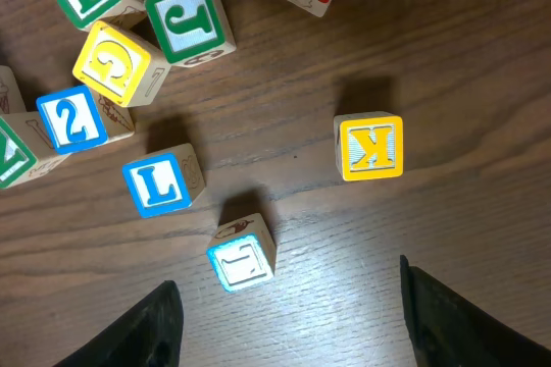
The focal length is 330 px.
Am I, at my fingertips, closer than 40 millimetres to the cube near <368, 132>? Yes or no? No
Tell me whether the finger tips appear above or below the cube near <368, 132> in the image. Below
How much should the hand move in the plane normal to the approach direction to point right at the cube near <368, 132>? 41 millimetres to the right and 27 millimetres up
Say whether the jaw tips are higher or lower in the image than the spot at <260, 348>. Higher
